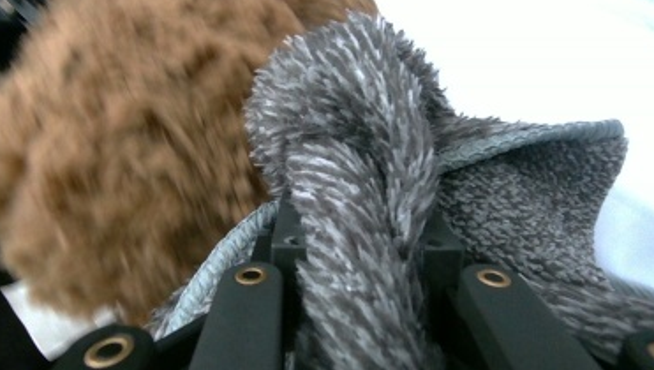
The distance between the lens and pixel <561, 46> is 188 mm.
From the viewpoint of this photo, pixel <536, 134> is 108 mm away.
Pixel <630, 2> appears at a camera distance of 187 mm.
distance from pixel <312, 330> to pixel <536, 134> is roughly 83 mm
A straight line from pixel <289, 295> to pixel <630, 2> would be 217 mm long.
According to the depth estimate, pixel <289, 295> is 75 mm from the camera.
